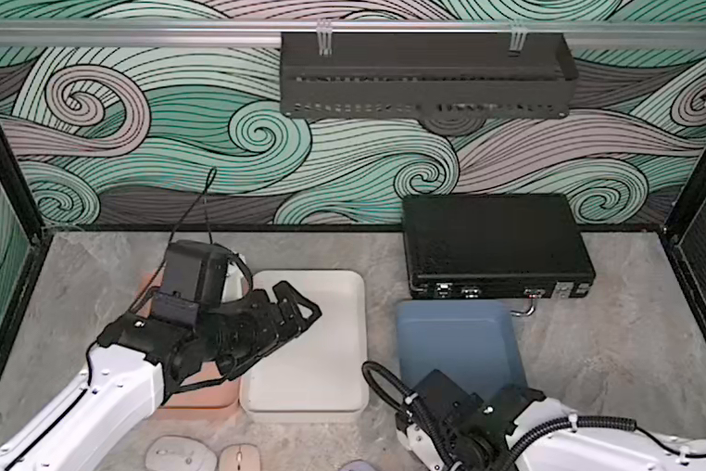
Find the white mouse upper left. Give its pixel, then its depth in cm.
(190, 461), 91.5 cm
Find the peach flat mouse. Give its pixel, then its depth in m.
(239, 464), 0.919 m
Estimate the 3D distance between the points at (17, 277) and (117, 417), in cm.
79.9
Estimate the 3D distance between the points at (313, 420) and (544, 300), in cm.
43.5
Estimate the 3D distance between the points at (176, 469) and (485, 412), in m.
0.457
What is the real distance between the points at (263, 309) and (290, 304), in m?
0.030
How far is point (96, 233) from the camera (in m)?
1.241
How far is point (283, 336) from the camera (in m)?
0.745
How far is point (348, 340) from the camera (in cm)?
109.6
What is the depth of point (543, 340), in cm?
108.0
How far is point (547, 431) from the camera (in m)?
0.593
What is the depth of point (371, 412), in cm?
97.9
